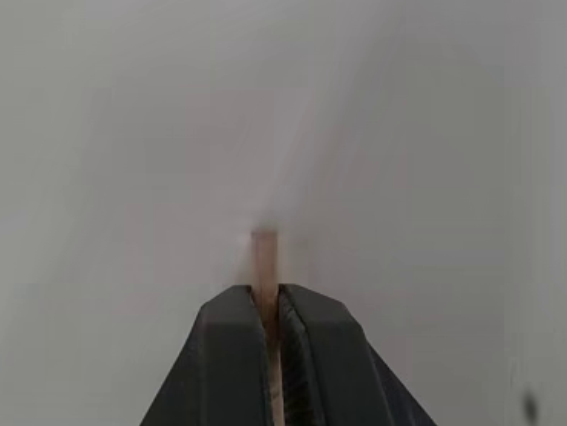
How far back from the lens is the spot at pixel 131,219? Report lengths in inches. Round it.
4 inches
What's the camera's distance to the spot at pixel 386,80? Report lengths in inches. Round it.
5 inches
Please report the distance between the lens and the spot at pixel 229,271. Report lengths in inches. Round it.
4 inches
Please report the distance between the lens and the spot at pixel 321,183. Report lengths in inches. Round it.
4 inches
